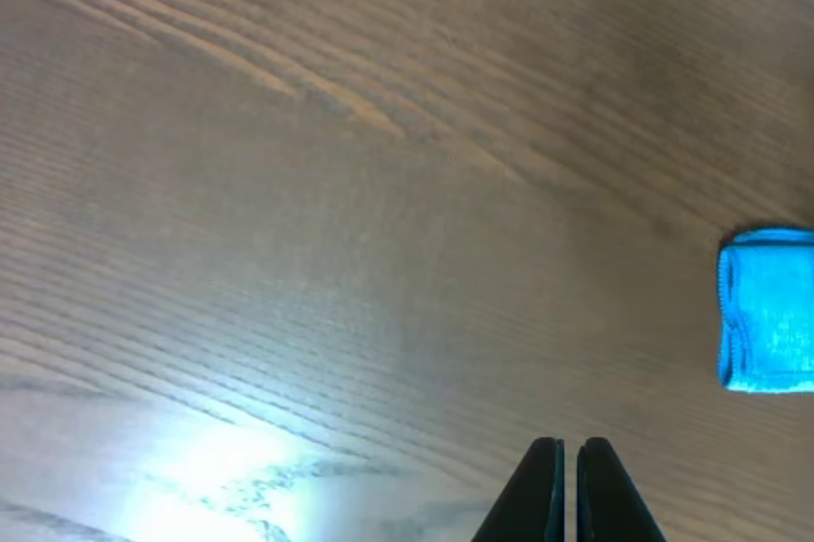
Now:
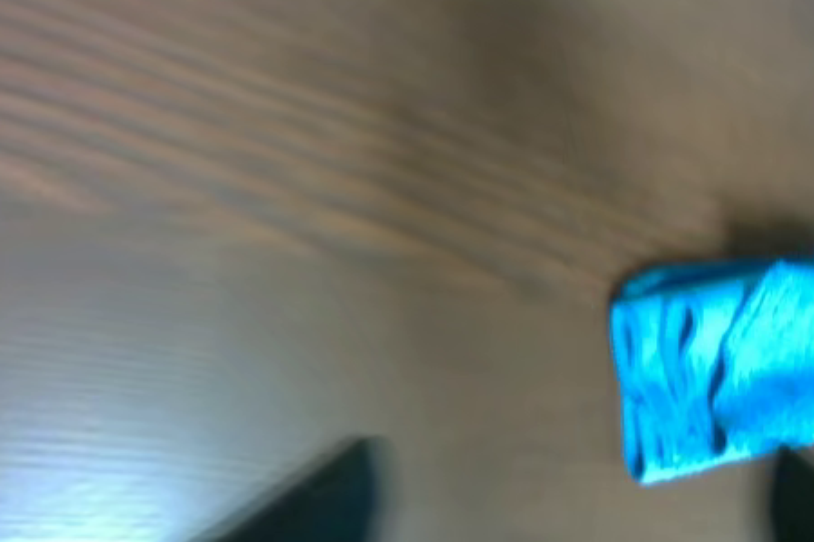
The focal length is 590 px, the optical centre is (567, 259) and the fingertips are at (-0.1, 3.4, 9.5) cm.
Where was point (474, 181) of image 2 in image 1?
[632, 144]
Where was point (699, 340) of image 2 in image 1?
[785, 289]
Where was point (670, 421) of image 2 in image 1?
[755, 345]
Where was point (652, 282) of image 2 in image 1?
[755, 237]
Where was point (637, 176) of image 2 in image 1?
[756, 156]
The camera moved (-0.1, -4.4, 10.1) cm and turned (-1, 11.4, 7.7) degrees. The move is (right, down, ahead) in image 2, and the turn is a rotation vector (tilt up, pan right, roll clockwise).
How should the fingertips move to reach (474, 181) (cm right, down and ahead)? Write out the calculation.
In image 1: (632, 144)
Lens distortion: small
Without the rotation = (632, 144) rotated by (1, -11.4, -7.7) degrees = (498, 133)
Shift in y = 133 - 181 = -48 px
Pixels from centre = 133 - 259 = -126 px
Depth = (focal length * move down - pixels from centre * move ahead) / shift = (590 * (-4.4) - (-126) * 10.1) / (-48) = (-2596 - (-1272.6)) / (-48) = -1323.4 / (-48) = 27.6 cm
Right of the camera = (x - centre x) * depth / focal length = (474 - 567) * 27.6 / 590 = -4.4 cm
Down from the camera = (y - centre y) * depth / focal length = (181 - 259) * 27.6 / 590 = -3.6 cm
From the fingertips = (right, down, depth) - fingertips = (-4.4, -3.6, 27.6) - (-0.1, 3.4, 9.5) = (-4.3, -7.0, 18.1) cm
Between the fingers? no
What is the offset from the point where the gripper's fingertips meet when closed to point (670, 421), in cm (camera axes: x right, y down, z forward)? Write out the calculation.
In image 1: (755, 345)
Lens distortion: small
Without the rotation = (755, 345) rotated by (1, -11.4, -7.7) degrees = (640, 314)
Shift in y = 314 - 421 = -107 px
Pixels from centre = 314 - 259 = 55 px
Depth = (focal length * move down - pixels from centre * move ahead) / shift = (590 * (-4.4) - 55 * 10.1) / (-107) = (-2596 - 555.5) / (-107) = -3151.5 / (-107) = 29.5 cm
Right of the camera = (x - centre x) * depth / focal length = (670 - 567) * 29.5 / 590 = 5.2 cm
Down from the camera = (y - centre y) * depth / focal length = (421 - 259) * 29.5 / 590 = 8.1 cm
From the fingertips = (right, down, depth) - fingertips = (5.2, 8.1, 29.5) - (-0.1, 3.4, 9.5) = (5.3, 4.7, 20.0) cm
Between the fingers? no
